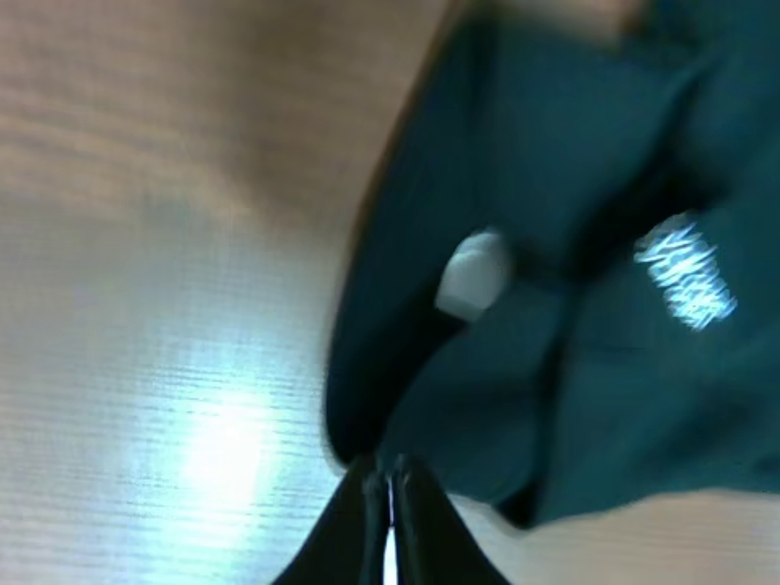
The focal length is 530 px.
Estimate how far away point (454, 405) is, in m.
0.218
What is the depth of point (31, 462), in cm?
20.1
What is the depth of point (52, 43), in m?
0.183
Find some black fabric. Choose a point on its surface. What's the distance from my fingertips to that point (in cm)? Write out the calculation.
Where the fingertips would meet: at (385, 480), depth ~ 9.5 cm
Black fabric: at (579, 405), depth ~ 22.6 cm
Ahead = object depth - fingertip depth = 22.6 - 9.5 = 13.1 cm
Right of the fingertips ~ 8.2 cm
Down from the fingertips ~ 1.4 cm
Straight-line distance = sqrt(ahead**2 + right**2 + down**2) = sqrt(13.1**2 + 8.2**2 + 1.4**2) = 15.5 cm
